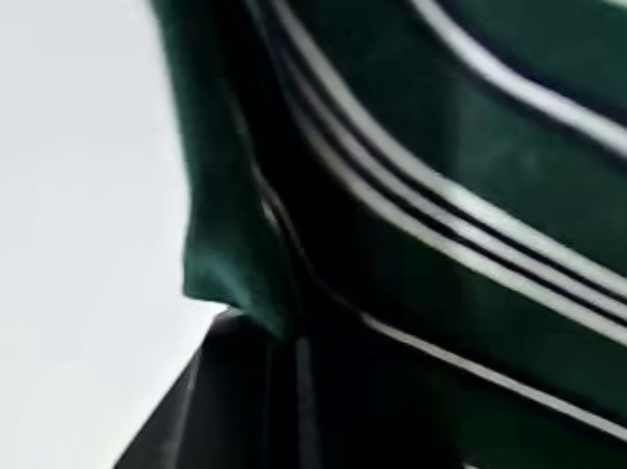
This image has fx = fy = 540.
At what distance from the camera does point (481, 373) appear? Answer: 0.100 meters
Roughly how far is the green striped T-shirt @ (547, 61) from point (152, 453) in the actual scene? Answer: 0.088 meters
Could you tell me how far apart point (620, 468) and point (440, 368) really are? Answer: 0.039 meters
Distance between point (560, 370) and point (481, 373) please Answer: 0.014 meters
